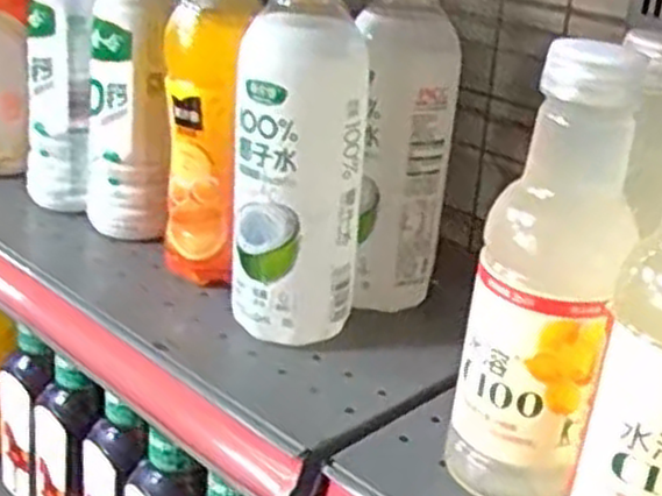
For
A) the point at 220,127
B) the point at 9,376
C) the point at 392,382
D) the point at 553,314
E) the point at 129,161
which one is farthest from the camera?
the point at 9,376

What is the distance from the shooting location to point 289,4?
1.527ft

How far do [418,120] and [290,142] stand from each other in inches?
3.35

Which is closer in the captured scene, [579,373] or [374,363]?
[579,373]

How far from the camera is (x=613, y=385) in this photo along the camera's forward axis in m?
0.332

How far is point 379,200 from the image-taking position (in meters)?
0.520

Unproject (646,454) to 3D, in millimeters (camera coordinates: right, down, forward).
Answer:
(117, 77, 325)

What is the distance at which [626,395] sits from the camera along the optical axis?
32.8cm

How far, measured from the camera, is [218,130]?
535 millimetres

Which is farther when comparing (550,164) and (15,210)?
(15,210)

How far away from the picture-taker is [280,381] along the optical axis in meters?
0.483

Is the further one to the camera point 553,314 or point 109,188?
point 109,188

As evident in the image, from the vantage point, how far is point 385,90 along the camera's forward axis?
50.2cm

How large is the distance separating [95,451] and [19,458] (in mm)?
134

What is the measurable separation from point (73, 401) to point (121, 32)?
11.68 inches

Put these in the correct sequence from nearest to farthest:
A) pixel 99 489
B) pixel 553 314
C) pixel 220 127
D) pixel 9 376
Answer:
pixel 553 314 → pixel 220 127 → pixel 99 489 → pixel 9 376

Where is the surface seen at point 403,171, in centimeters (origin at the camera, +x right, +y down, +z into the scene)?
(4.1, -4.4, 50.9)

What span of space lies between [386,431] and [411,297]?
13.9 centimetres

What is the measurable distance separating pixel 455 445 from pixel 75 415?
0.400 m

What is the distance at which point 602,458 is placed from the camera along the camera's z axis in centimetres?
33.9

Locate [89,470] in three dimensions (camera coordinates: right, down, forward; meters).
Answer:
(-0.180, 0.167, 0.685)

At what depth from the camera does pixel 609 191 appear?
0.355 meters

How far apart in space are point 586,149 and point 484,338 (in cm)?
9.0
